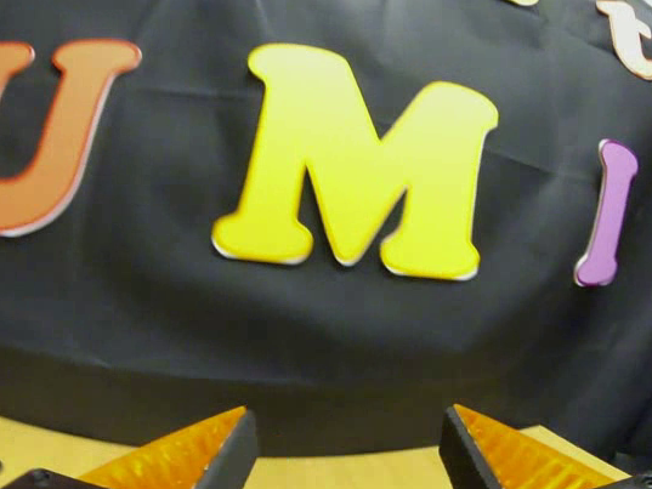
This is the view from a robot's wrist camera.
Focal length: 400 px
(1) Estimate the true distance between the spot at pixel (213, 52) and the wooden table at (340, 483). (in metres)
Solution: 0.744
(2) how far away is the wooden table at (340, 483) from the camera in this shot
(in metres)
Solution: 0.507
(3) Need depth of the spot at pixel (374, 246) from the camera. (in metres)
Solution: 0.536
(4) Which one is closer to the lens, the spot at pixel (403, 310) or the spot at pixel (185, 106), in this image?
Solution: spot at pixel (185, 106)
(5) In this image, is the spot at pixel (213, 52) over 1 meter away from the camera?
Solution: no
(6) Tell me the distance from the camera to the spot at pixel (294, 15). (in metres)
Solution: 0.475
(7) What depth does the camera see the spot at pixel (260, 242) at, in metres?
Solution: 0.496
